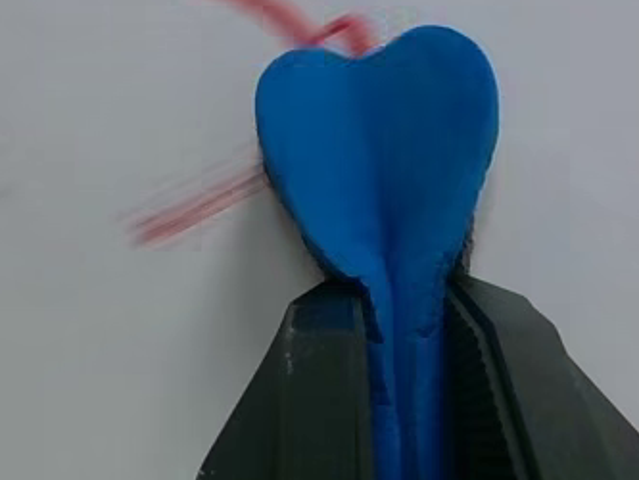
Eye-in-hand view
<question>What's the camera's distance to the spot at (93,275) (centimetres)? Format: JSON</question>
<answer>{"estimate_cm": 11.9}</answer>
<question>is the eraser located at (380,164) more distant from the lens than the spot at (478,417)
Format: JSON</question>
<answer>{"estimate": true}</answer>
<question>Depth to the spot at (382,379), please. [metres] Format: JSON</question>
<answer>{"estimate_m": 0.084}</answer>
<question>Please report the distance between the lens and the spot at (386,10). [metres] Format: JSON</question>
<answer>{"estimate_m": 0.123}</answer>
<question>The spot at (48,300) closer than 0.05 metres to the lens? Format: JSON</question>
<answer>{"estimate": false}</answer>
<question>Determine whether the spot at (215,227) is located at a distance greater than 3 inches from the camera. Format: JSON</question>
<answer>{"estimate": true}</answer>
